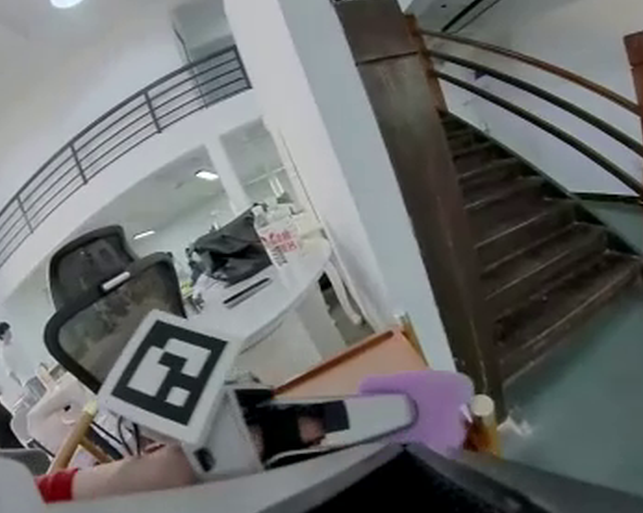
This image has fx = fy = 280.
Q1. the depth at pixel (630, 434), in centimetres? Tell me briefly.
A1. Seen from the camera, pixel (630, 434) lies at a depth of 40.4 cm.

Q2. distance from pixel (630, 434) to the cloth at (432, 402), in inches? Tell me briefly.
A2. A straight line from pixel (630, 434) to the cloth at (432, 402) would be 39.1 in long.

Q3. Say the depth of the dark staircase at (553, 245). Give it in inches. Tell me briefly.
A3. The dark staircase at (553, 245) lies at roughly 46.8 in from the camera.

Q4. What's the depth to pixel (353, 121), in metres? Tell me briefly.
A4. Seen from the camera, pixel (353, 121) lies at a depth of 0.535 m.

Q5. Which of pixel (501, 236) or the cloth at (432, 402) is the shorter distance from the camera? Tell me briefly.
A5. Of pixel (501, 236) and the cloth at (432, 402), the camera is closer to the cloth at (432, 402).

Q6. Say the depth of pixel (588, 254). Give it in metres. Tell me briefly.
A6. From where the picture was taken, pixel (588, 254) is about 1.082 m away.

